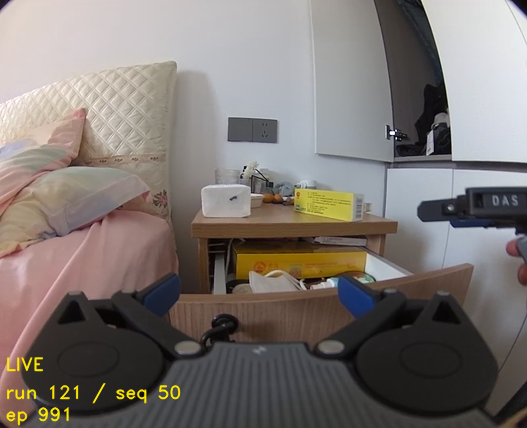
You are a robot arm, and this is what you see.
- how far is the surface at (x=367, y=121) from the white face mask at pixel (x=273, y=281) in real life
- approximately 771 mm
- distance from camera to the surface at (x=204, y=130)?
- approximately 777 mm
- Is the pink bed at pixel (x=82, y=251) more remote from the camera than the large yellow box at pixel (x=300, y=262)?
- no
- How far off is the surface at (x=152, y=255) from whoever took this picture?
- approximately 448 mm
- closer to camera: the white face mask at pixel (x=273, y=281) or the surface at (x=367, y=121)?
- the white face mask at pixel (x=273, y=281)
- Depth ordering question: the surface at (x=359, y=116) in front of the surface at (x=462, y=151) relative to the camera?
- no
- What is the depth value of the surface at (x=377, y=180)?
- approximately 909 mm
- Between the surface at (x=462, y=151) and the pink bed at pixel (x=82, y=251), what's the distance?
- approximately 878 mm
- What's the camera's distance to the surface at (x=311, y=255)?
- approximately 440 mm
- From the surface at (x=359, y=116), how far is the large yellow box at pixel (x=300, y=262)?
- approximately 692 mm
